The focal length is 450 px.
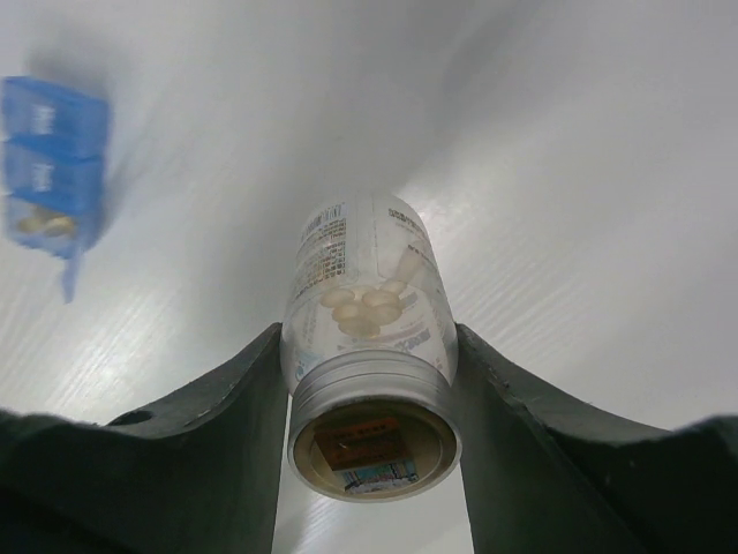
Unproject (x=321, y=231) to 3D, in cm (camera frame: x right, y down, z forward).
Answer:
(-1.8, -1.6, 15.0)

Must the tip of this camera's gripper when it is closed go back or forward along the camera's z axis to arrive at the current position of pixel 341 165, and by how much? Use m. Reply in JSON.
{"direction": "forward", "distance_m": 0.081}

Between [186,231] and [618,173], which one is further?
[186,231]

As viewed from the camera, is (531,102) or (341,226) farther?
(531,102)

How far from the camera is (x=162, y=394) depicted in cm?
31.0

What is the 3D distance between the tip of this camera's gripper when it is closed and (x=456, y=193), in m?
0.113

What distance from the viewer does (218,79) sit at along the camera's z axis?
21.5cm

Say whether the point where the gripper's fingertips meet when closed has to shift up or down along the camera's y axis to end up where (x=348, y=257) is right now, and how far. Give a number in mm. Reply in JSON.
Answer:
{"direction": "up", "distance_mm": 23}

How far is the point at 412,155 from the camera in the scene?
226 millimetres

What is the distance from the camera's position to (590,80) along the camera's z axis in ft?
0.676

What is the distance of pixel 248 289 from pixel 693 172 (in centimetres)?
24.5

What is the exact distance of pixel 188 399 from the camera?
83 millimetres

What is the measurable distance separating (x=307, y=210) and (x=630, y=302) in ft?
0.624

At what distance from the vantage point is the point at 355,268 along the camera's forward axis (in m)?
0.126

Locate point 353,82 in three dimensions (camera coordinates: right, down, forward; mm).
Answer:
(-10, -93, 213)

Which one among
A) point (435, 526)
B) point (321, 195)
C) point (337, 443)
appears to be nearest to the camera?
point (337, 443)

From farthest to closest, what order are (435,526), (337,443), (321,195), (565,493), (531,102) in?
(435,526)
(321,195)
(531,102)
(337,443)
(565,493)

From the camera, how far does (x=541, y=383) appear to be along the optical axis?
0.093 m

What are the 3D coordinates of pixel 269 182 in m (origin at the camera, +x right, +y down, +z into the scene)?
(-0.055, -0.051, 0.237)

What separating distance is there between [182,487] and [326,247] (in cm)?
8.7

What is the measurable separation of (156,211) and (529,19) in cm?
21.1

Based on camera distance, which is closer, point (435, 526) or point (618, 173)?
point (618, 173)

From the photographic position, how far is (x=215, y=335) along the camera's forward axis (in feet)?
0.934

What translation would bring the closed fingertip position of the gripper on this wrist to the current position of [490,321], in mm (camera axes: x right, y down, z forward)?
(70, 8, 118)

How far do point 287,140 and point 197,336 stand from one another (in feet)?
0.457

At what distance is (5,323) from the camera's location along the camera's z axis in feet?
0.951

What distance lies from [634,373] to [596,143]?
0.487 feet
